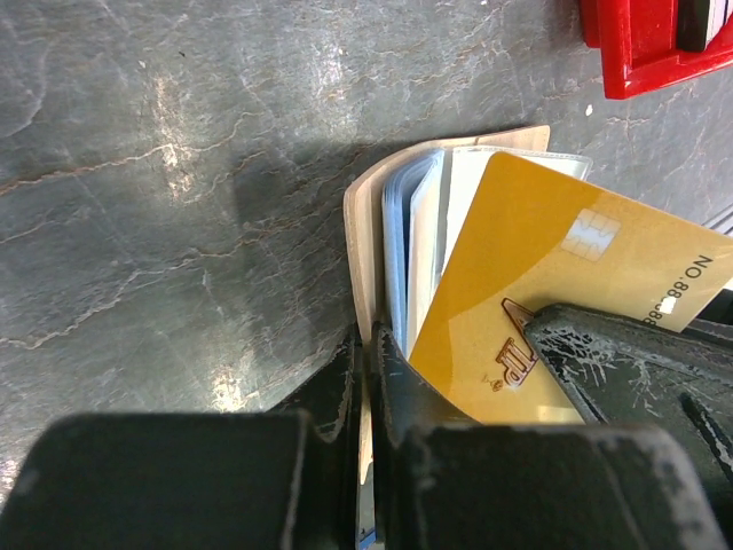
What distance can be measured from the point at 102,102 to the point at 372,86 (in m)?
0.082

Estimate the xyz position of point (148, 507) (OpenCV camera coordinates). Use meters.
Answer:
(-0.015, 0.016, 0.030)

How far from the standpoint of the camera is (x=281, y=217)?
0.475ft

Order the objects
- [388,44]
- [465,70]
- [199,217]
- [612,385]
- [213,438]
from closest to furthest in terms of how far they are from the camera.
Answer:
1. [213,438]
2. [612,385]
3. [199,217]
4. [388,44]
5. [465,70]

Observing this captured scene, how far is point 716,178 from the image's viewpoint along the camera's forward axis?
477mm

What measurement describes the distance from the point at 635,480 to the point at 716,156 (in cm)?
54.5

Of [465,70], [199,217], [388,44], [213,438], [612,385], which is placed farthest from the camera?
[465,70]

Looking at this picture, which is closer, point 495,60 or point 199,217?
point 199,217

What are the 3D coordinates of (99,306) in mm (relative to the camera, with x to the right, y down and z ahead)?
(-73, 8, 118)

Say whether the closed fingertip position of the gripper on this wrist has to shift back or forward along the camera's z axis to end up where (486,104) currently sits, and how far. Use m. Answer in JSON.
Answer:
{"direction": "forward", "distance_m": 0.041}

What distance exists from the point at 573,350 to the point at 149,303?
11.3 centimetres

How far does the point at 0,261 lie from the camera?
101 mm

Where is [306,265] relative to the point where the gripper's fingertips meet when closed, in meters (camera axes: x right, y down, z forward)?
(-0.022, -0.024, 0.009)

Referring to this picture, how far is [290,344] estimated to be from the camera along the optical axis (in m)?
0.166

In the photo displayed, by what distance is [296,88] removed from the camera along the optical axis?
0.435ft

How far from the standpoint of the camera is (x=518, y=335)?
0.126 m

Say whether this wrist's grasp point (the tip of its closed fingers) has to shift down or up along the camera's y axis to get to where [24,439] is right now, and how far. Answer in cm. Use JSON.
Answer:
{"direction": "down", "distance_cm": 2.4}

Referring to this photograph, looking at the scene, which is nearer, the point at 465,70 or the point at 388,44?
the point at 388,44

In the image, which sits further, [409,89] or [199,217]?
[409,89]

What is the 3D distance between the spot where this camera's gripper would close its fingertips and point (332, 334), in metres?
0.033

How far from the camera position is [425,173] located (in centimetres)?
15.1

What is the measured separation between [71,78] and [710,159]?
0.531 m

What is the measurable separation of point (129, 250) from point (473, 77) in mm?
142

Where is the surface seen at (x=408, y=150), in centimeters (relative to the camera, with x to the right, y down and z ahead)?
(1.3, -4.6, 16.4)

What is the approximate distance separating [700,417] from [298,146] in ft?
0.417

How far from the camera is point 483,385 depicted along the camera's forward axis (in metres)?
0.135

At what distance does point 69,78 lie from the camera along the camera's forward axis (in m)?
0.097
